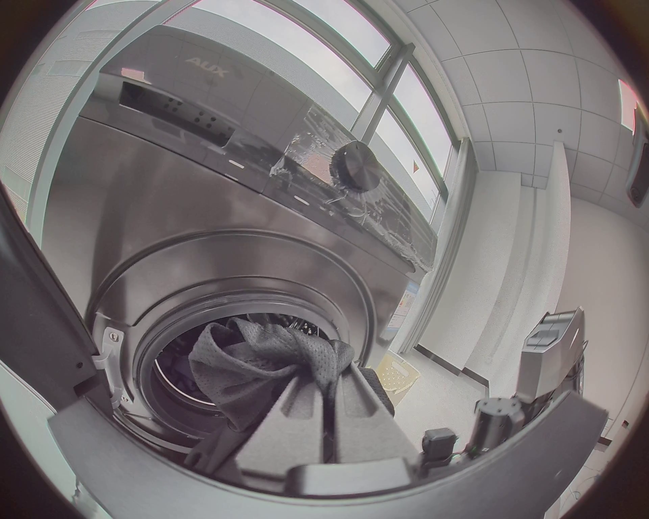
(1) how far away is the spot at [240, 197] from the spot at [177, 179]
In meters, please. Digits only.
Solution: 0.055
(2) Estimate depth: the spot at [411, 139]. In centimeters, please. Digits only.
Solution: 129.1
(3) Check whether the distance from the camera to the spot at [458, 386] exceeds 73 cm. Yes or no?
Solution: Yes.
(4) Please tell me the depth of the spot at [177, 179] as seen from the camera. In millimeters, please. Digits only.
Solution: 106
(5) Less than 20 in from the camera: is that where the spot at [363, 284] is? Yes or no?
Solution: Yes.
